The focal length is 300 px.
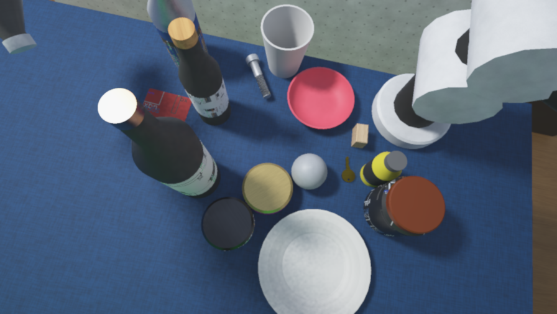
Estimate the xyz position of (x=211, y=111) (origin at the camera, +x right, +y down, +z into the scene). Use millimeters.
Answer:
(-112, -75, 496)

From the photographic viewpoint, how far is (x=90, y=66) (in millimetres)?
579

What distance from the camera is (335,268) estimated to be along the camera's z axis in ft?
1.631

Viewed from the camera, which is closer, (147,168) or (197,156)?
(147,168)

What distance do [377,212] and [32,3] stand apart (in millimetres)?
780

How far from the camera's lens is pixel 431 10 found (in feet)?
2.696

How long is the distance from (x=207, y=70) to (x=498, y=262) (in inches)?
22.39

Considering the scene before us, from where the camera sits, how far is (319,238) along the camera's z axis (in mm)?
509

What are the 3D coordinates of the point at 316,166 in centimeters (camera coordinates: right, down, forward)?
(6.2, 1.6, 48.3)

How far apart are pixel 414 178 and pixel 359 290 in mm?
199

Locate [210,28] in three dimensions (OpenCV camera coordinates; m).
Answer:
(-0.253, -0.475, 1.113)

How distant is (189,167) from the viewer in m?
0.352

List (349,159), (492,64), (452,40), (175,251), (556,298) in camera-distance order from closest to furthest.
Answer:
(492,64) → (452,40) → (175,251) → (349,159) → (556,298)

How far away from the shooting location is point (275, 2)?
91.7cm

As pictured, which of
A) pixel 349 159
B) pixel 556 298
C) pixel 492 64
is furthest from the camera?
pixel 556 298

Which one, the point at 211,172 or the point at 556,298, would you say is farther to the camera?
the point at 556,298

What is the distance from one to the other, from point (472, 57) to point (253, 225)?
372mm

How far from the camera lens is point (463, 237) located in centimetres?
52.2

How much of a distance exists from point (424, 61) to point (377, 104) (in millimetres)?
136

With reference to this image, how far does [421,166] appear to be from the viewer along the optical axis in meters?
0.552

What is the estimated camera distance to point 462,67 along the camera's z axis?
1.218 ft

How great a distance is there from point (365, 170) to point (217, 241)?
0.272 metres

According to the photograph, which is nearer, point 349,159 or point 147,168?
point 147,168
